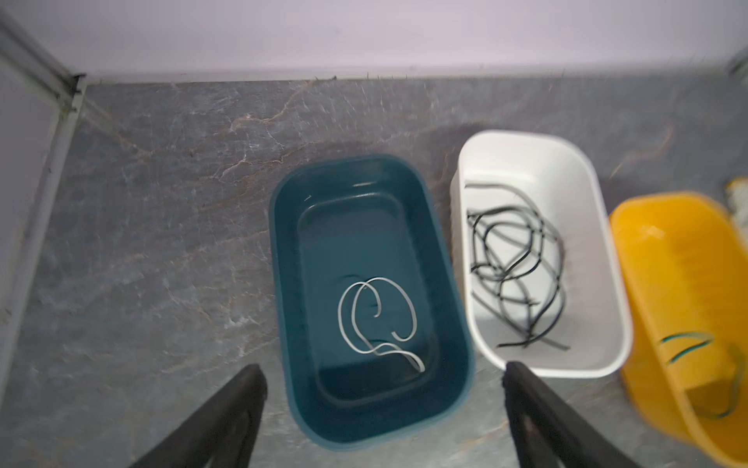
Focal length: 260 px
1. Image question: is the white plastic tub @ (541, 164) up or down from the yellow tub @ (679, 244)?
up
2. Which way, left or right, should the white plastic tub @ (541, 164) be dragged across the image to reach the yellow tub @ (679, 244)?
right
3. In this photo, with respect to the yellow tub @ (679, 244), does the teal plastic tub @ (354, 226) appear left or right?
left
